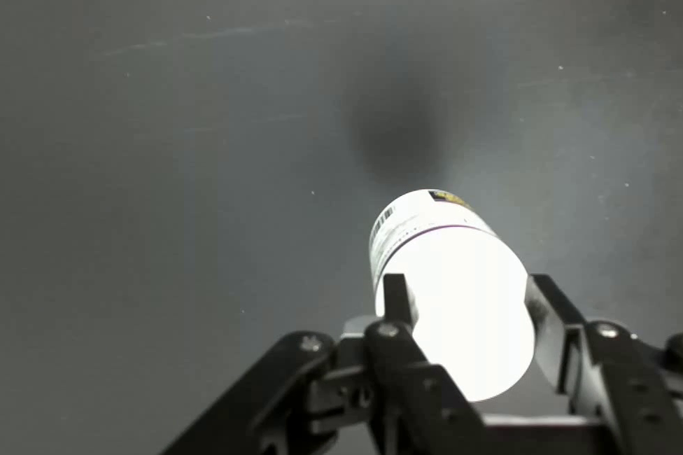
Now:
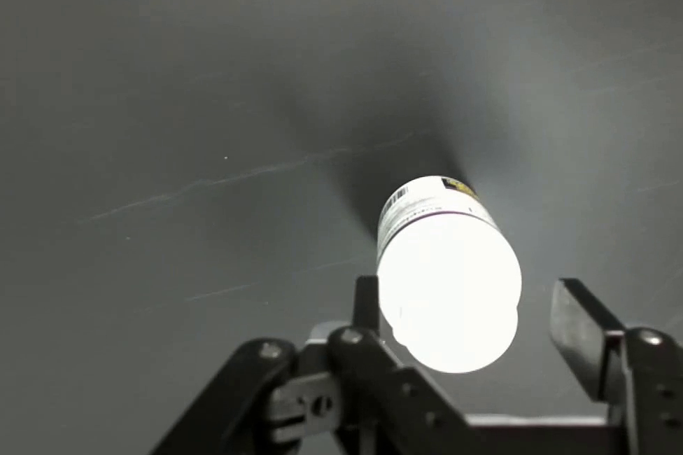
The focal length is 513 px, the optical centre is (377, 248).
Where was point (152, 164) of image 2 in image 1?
[150, 16]
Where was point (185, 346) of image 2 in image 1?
[154, 175]
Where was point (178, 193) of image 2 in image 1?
[166, 42]
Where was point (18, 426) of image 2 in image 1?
[14, 230]
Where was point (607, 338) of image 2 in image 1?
on the gripper
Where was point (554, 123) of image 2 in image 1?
[455, 21]
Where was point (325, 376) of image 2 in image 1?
on the gripper
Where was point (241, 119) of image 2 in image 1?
out of view
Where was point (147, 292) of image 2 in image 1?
[131, 124]
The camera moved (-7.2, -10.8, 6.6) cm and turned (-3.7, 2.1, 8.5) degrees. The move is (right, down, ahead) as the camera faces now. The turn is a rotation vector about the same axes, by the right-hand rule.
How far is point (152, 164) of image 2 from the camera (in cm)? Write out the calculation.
In image 1: (150, 16)
Lens distortion: small
Without the rotation = (150, 16) rotated by (3.7, -2.1, -8.5) degrees = (84, 10)
Shift in y = 10 - 164 = -154 px
Pixels from centre = 10 - 248 = -238 px
Depth = (focal length × move down - pixels from centre × move ahead) / shift = (513 × (-10.8) - (-238) × 6.6) / (-154) = (-5540.4 - (-1570.8)) / (-154) = -3969.6 / (-154) = 25.8 cm
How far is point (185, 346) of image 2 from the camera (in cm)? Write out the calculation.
In image 1: (154, 175)
Lens distortion: small
Without the rotation = (154, 175) rotated by (3.7, -2.1, -8.5) degrees = (118, 176)
Shift in y = 176 - 346 = -170 px
Pixels from centre = 176 - 248 = -72 px
Depth = (focal length × move down - pixels from centre × move ahead) / shift = (513 × (-10.8) - (-72) × 6.6) / (-170) = (-5540.4 - (-475.2)) / (-170) = -5065.2 / (-170) = 29.8 cm
